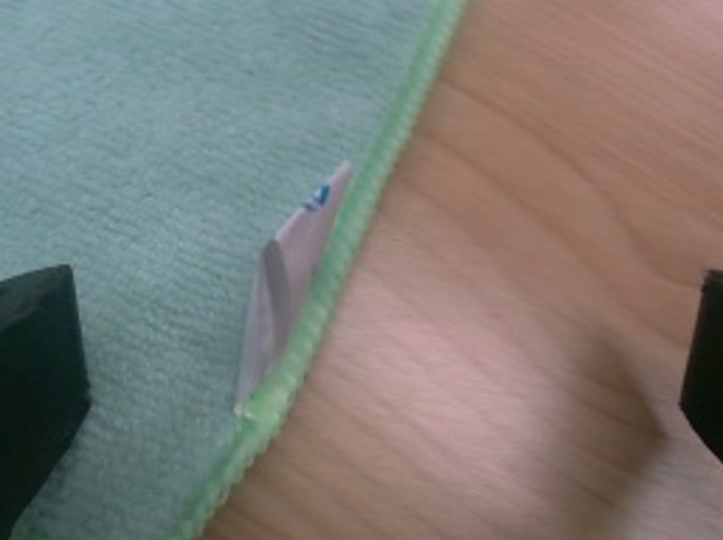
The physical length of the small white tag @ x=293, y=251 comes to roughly 3.9 cm.
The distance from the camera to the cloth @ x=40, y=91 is 10.6 cm.
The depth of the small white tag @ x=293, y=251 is 10.6 cm.
